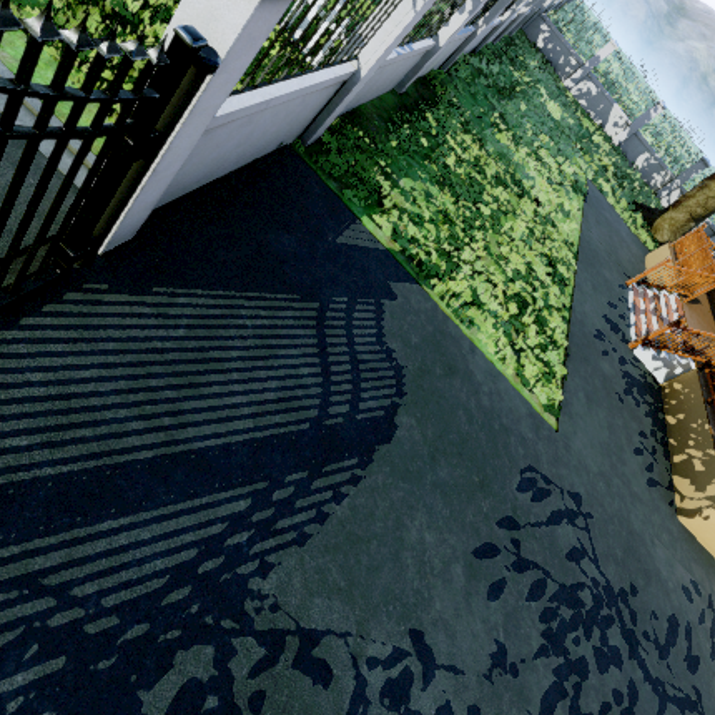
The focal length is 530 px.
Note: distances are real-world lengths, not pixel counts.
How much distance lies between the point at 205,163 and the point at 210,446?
7.90 ft

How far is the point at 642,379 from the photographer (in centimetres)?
1038

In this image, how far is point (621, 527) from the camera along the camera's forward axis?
23.5ft

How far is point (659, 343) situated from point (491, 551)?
25.9 feet

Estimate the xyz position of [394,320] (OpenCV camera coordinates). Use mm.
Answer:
(454, -465, 6092)

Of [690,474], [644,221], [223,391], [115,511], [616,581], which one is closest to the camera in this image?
[115,511]

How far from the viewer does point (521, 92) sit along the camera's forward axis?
15.3m

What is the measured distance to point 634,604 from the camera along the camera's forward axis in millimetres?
6551

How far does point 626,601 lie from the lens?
6.47 m

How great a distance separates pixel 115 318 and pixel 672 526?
27.3 ft

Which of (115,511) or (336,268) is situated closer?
(115,511)

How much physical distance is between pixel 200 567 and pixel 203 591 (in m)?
0.14

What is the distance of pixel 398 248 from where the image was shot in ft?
22.5

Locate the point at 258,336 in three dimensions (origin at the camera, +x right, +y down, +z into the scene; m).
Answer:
(-0.84, -0.21, 4.74)

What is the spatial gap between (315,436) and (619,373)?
735cm

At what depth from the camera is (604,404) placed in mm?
8660

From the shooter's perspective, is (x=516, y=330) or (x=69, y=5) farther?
(x=516, y=330)

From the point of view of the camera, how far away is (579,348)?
358 inches

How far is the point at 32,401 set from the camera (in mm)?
3443

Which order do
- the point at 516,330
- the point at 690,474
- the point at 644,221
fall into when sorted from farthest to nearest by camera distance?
the point at 644,221
the point at 690,474
the point at 516,330

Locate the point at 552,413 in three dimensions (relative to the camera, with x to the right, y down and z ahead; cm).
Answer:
(274, 73, 734)

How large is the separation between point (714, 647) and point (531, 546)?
3.79 meters

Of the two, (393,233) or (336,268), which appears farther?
(393,233)
